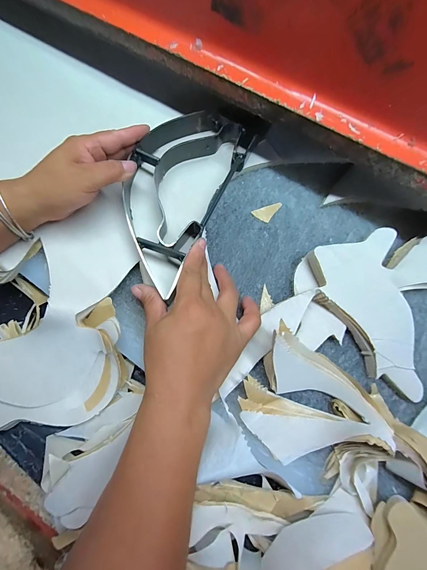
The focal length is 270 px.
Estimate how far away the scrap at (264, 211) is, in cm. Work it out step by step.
Opposite edges: (252, 215), (281, 204)
Physical size ~ 3.9 cm
Size in the image = sqrt((281 - 252)**2 + (215 - 204)**2) = 31 px
Distance from the camera = focal length * physical size / size in the image = 270 * 3.9 / 31 = 34.0 cm
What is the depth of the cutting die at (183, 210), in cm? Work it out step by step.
Opposite edges: (230, 120), (142, 280)
Physical size ~ 21.5 cm
Size in the image = sqrt((230 - 142)**2 + (280 - 120)**2) = 183 px
Distance from the camera = focal length * physical size / size in the image = 270 * 21.5 / 183 = 31.7 cm
